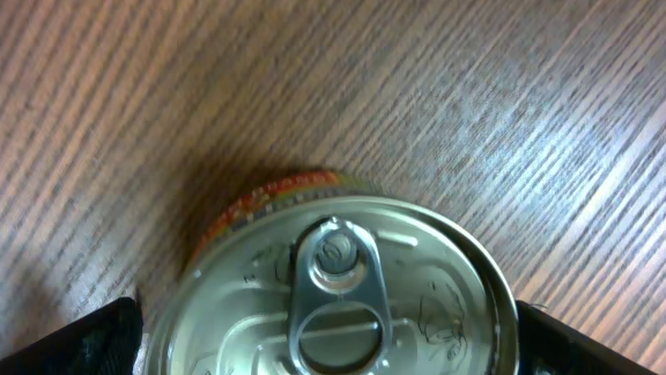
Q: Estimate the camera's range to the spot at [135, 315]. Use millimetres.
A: 93mm
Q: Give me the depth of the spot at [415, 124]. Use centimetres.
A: 10.3cm
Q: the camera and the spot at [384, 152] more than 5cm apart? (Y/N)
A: Y
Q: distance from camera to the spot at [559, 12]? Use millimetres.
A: 104mm
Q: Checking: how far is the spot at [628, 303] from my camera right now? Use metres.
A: 0.129m
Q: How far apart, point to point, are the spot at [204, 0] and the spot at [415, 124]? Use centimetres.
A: 6.2cm
